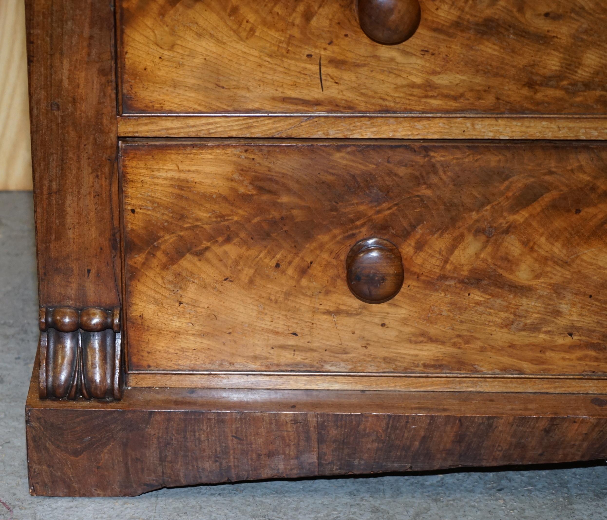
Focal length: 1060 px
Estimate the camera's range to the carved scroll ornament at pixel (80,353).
Around 967 millimetres.
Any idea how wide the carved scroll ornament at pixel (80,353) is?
My estimate is 74 millimetres.
